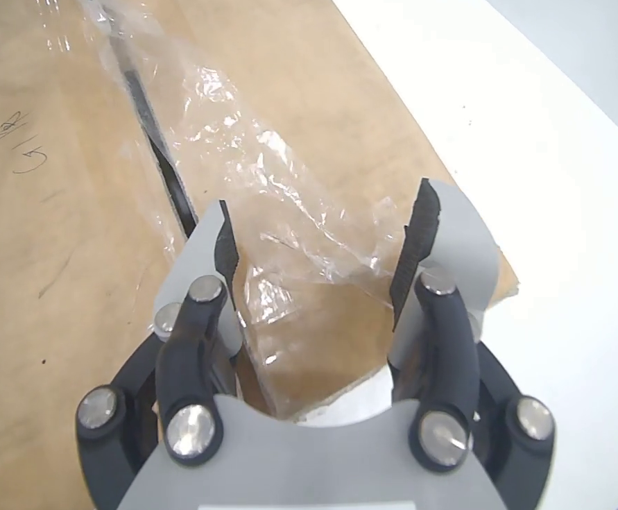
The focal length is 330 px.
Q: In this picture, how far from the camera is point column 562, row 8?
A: roughly 117.1 centimetres
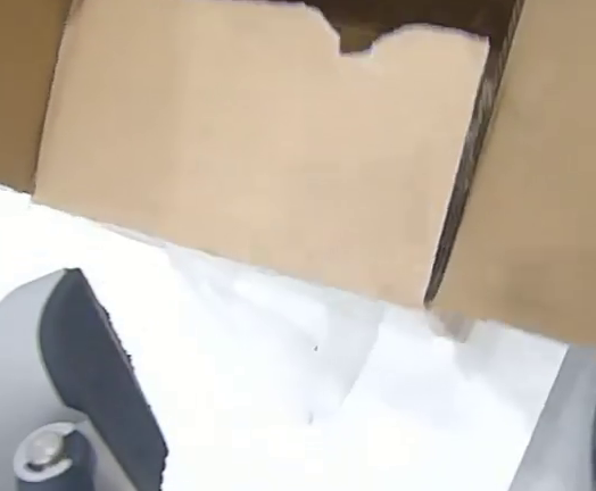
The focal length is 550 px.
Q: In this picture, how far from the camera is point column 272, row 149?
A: roughly 27.6 centimetres
